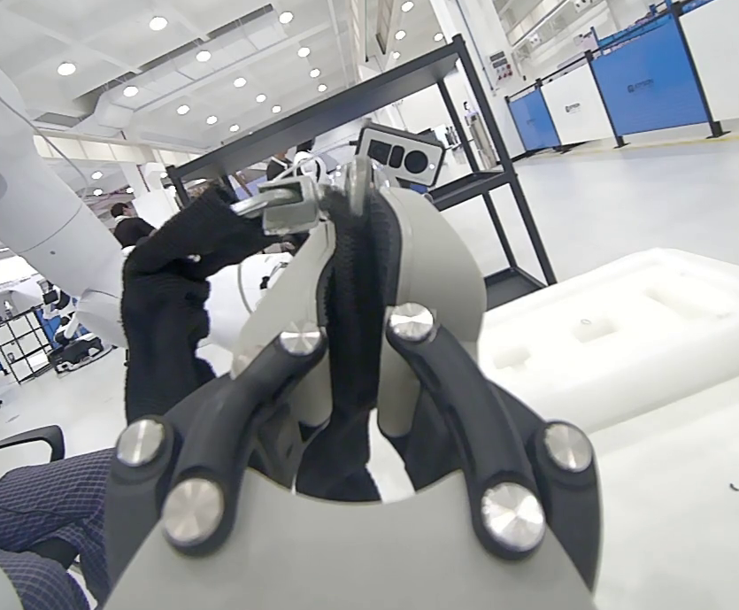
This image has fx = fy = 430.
| the surface at (719, 197) camera distance | 2.30 m |
| distance from camera to the surface at (645, 482) | 0.32 m |
| the surface at (114, 42) camera depth | 5.62 m |
